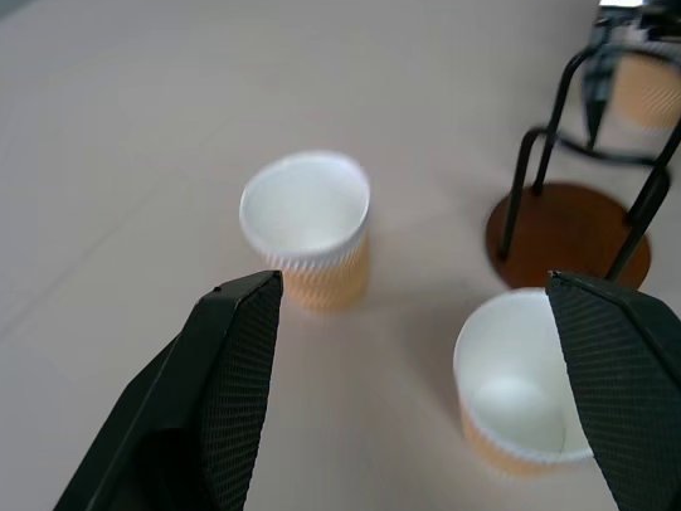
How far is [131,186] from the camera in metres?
0.444

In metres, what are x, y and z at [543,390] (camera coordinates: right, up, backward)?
(0.118, -0.079, -0.283)

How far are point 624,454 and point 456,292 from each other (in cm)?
26.3

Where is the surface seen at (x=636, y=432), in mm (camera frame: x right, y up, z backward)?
(43, -26, -70)

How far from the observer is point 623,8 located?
10.80 inches

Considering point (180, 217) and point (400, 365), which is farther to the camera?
point (180, 217)

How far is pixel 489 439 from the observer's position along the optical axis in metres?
0.214

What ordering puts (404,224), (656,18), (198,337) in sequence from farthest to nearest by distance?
(404,224) > (656,18) > (198,337)

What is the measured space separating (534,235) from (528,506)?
0.173 metres

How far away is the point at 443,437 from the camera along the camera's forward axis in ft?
0.921

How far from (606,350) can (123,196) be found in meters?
0.434

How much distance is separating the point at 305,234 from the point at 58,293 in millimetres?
212

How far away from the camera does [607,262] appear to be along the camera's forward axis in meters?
0.320

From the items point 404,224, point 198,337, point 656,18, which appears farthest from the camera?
point 404,224

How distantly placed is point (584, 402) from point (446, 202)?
0.298m

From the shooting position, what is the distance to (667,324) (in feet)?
0.230

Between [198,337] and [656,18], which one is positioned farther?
[656,18]

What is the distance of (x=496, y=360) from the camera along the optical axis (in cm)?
27.3

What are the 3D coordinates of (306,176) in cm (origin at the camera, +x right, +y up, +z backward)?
(-2.0, 4.8, -30.6)

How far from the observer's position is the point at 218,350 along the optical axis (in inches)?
2.71

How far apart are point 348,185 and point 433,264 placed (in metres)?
0.093

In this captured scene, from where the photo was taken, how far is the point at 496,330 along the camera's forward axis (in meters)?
0.250

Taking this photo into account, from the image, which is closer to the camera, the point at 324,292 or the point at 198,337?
the point at 198,337
